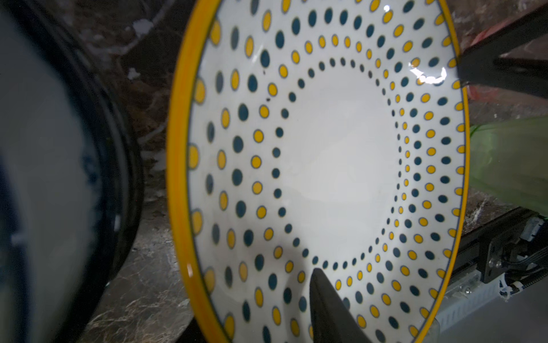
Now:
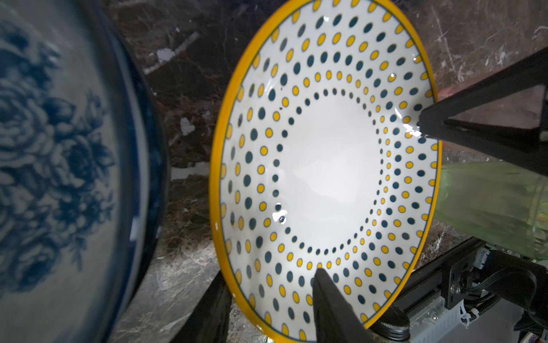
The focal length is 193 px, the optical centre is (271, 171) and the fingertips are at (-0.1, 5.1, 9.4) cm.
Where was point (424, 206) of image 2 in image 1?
[456, 178]
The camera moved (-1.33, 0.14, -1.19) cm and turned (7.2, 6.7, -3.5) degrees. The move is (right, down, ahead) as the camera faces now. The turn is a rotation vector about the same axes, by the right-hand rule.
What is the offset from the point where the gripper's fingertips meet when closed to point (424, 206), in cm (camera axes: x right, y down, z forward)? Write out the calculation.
Match in image 1: (456, 178)
Lens distortion: small
Corrected for the turn = (456, 178) rotated by (-7.2, -6.7, 3.5) degrees = (418, 210)
Disparity in x = 418 - 424 = -6 px, too small to triangulate
Estimated depth ≈ 16.6 cm
Right of the camera ≈ 13.3 cm
Down from the camera ≈ 2.8 cm
From the fingertips = (right, down, depth) - fingertips = (13.3, 2.8, 16.6) - (-0.1, 5.1, 9.4) = (13.4, -2.3, 7.2) cm
Between the fingers? no
